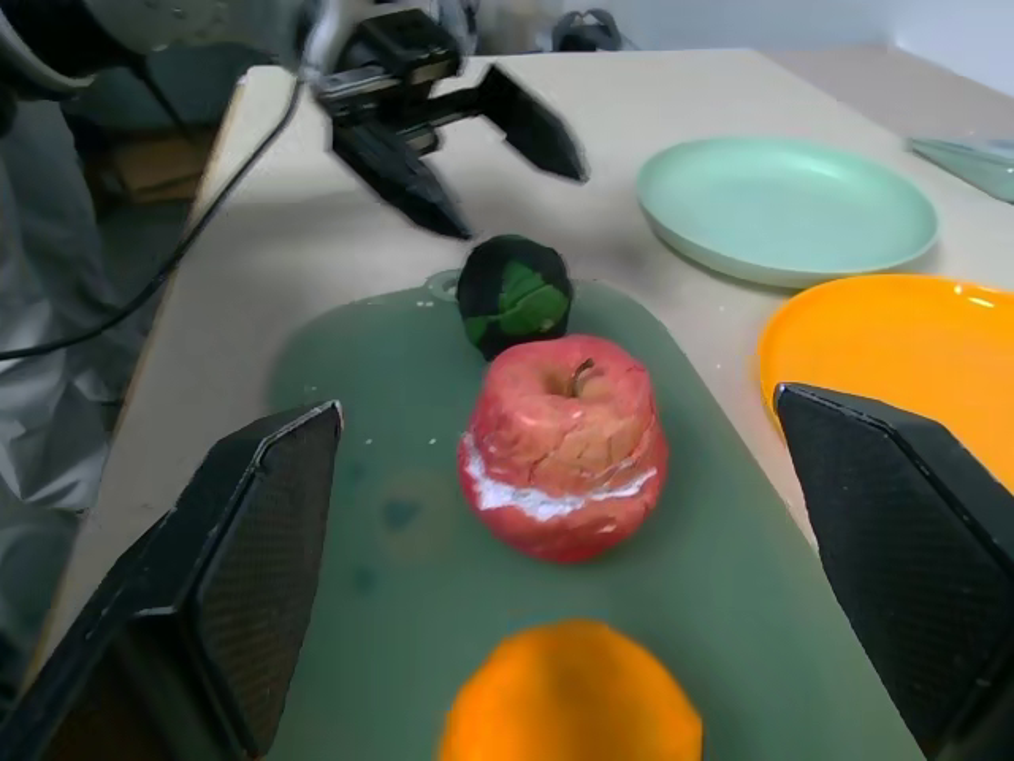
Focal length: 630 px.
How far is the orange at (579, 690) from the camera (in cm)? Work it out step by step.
Physical size: about 5.6 cm
Edge pixels: (460, 690), (683, 690)
Size in the image = 683 - 460 = 223 px
Distance = focal length * physical size / size in the image = 630 * 5.6 / 223 = 15.8 cm
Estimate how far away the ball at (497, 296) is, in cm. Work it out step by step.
Physical size: about 5.3 cm
Edge pixels: (459, 310), (567, 273)
Size in the image = sqrt((567 - 459)^2 + (310 - 273)^2) = 114 px
Distance = focal length * physical size / size in the image = 630 * 5.3 / 114 = 29.3 cm
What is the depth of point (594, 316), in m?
0.348
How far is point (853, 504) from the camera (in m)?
0.080
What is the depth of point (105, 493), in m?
0.256
